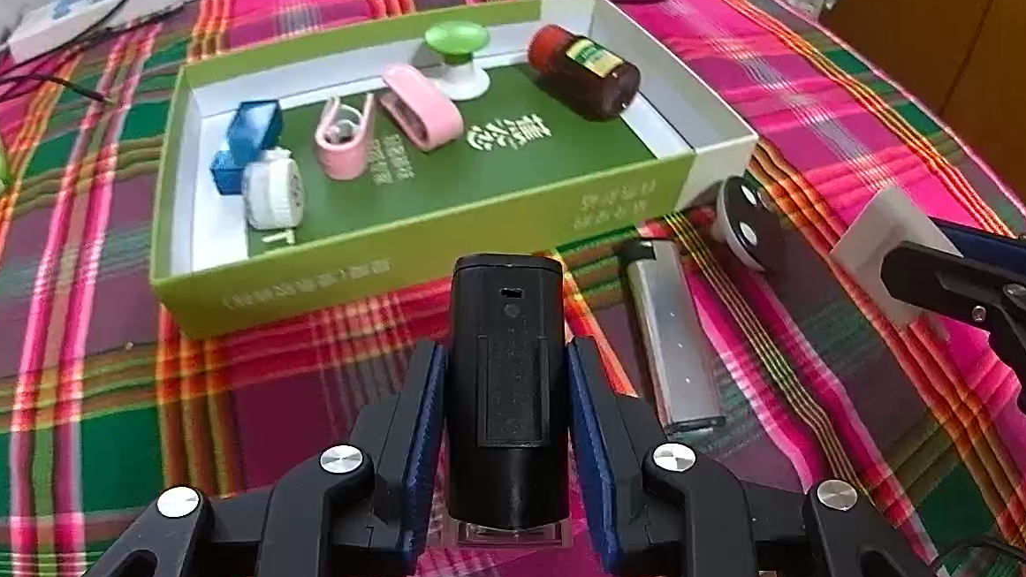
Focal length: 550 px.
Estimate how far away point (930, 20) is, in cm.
73.6
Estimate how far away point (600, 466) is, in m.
0.077
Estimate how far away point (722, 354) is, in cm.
18.0
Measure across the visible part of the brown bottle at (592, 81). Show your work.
Real size ≈ 6.1 cm
Endpoints: (529, 43), (631, 104)
Size in the image = √((631 − 529)² + (104 − 43)²) = 119 px
